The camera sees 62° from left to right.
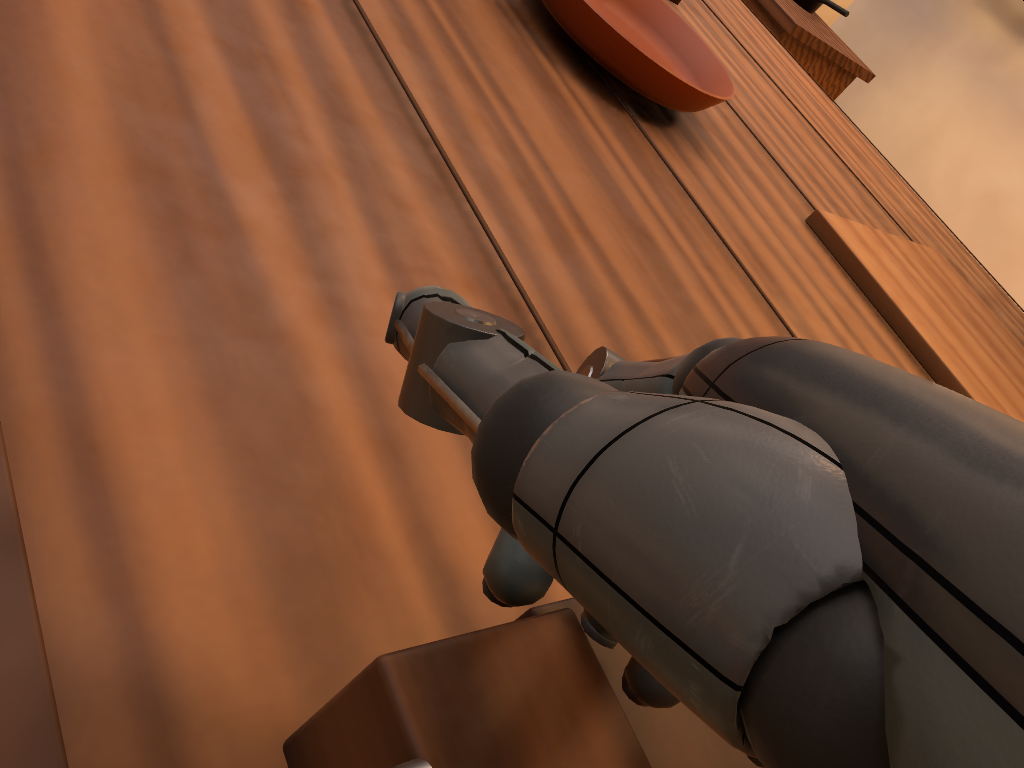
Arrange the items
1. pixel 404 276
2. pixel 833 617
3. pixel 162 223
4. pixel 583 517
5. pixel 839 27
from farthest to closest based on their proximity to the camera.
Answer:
pixel 839 27
pixel 404 276
pixel 162 223
pixel 583 517
pixel 833 617

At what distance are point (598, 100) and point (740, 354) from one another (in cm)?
65.2

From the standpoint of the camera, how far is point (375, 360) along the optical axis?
348 mm

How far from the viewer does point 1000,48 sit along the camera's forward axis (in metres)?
4.585

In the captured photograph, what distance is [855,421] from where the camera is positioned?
0.323ft

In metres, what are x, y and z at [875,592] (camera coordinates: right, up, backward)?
(0.034, -0.019, -0.080)

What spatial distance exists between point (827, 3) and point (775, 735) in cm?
374.0

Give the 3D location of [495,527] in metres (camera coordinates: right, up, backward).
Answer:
(-0.006, -0.055, -0.328)

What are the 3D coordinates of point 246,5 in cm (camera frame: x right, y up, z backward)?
(-14.7, 20.9, -47.4)

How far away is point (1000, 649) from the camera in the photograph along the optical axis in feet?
0.217

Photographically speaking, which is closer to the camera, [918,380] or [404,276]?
[918,380]

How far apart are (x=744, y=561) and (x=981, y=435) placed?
2.7 cm

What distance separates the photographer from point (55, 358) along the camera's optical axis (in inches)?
10.29

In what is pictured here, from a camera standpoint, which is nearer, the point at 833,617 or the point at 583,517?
the point at 833,617

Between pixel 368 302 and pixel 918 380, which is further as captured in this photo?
pixel 368 302

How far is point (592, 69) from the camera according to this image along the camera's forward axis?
784 mm

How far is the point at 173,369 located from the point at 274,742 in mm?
126

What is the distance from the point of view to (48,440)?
243mm

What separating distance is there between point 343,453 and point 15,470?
0.105 meters

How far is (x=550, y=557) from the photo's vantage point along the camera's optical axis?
0.112 meters

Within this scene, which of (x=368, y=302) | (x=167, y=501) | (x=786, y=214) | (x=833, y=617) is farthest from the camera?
(x=786, y=214)

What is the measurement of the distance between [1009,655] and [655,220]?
1.938ft

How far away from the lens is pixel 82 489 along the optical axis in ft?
0.787
